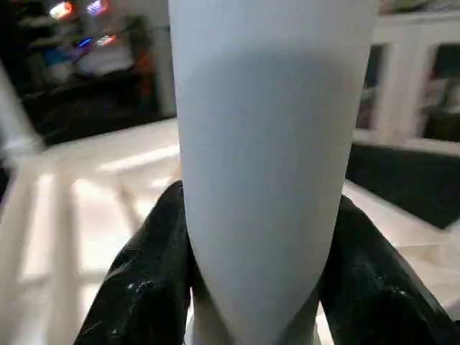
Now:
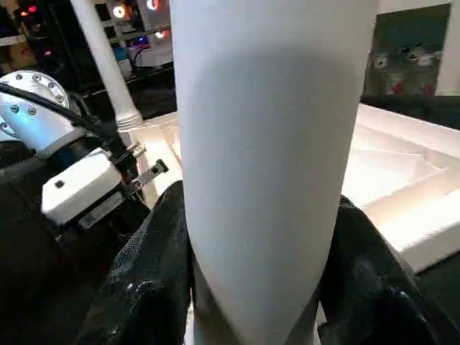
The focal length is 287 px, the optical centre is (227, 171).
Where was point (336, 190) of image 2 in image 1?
on the gripper
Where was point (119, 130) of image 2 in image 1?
[10, 160]
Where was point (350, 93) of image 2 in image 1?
on the gripper
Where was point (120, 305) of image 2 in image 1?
on the gripper
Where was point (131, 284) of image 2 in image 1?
on the gripper
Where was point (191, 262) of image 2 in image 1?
on the gripper
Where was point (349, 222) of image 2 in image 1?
on the gripper
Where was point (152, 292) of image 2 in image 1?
on the gripper
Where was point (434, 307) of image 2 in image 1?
on the gripper
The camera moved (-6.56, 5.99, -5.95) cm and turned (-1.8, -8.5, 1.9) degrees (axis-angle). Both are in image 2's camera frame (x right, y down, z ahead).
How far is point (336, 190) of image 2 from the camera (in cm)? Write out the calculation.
Same point in image 1: it moves with the camera, so can't triangulate
Estimated depth ≈ 6.1 cm
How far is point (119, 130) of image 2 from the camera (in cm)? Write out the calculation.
Same point in image 1: (10, 160)
Lens distortion: small
Without the rotation = (10, 160) rotated by (1.8, 8.5, -1.9) degrees = (70, 158)
Parallax in x = 70 - 119 = -49 px
Pixels from centre = 70 - 227 = -157 px
Depth = (focal length × move right - pixels from centre × move ahead) / parallax = (287 × (-6.56) - (-157) × (-5.95)) / (-49) = (-1882.72 - 934.15) / (-49) = -2816.87 / (-49) = 57.5 cm
